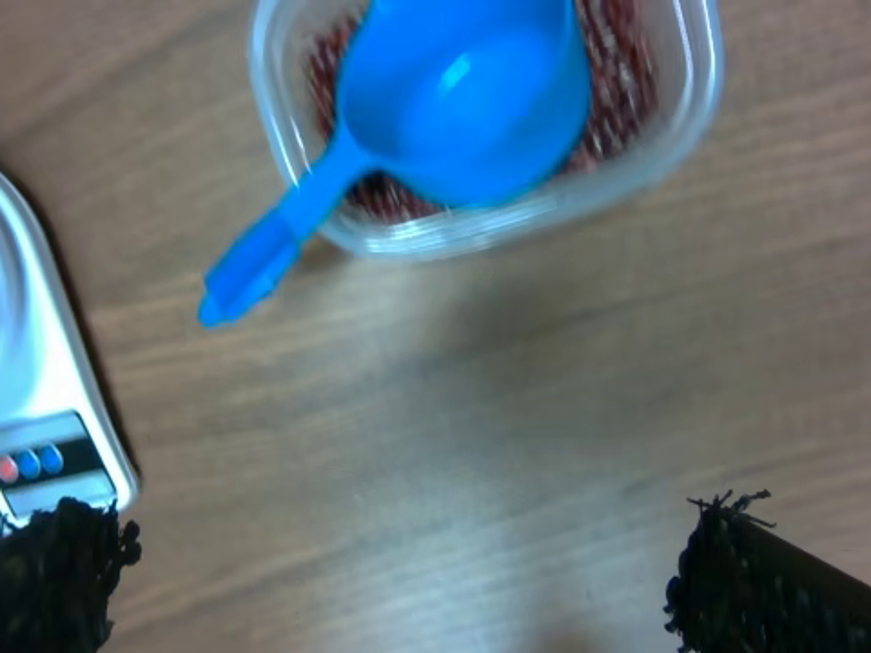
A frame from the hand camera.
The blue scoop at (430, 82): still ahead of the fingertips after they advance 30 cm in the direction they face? No
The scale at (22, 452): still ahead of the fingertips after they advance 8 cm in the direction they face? Yes
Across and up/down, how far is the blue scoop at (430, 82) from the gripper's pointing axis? Right: 0.8 cm, up: 6.2 cm
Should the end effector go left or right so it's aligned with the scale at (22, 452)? Left!
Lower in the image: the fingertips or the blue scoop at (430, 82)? The fingertips
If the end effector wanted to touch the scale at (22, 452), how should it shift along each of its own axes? Left: 20.8 cm, down: 12.2 cm, forward: 18.4 cm
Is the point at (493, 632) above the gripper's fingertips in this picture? No
